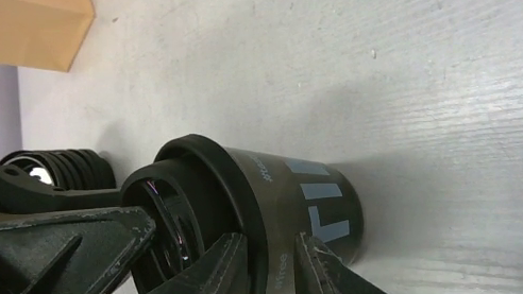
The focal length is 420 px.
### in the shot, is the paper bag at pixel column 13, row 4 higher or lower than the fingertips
Higher

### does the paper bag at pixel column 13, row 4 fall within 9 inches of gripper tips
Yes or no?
No

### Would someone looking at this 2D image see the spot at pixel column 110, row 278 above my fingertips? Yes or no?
No

